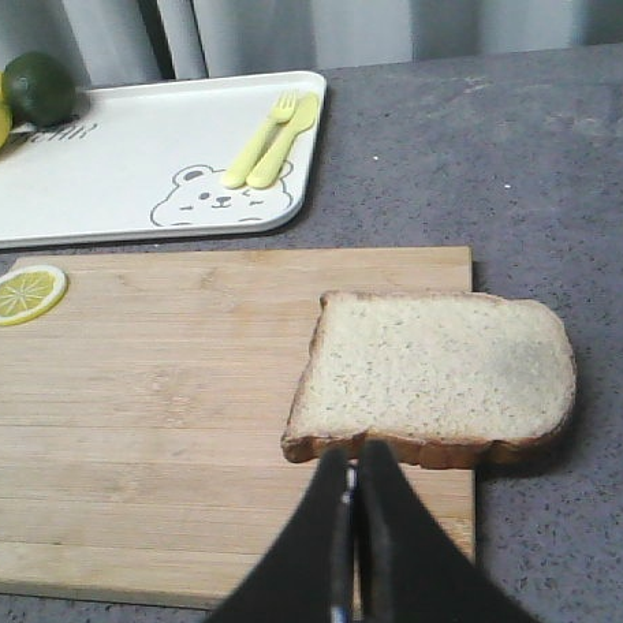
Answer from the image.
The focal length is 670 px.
(1) Suppose the image is mirrored across its vertical midline. Is the lime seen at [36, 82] then right or left of centre?
Solution: Right.
(2) If you cut the photo in half but wanted to keep the lime, which half would you keep, left or right?
Solution: Left.
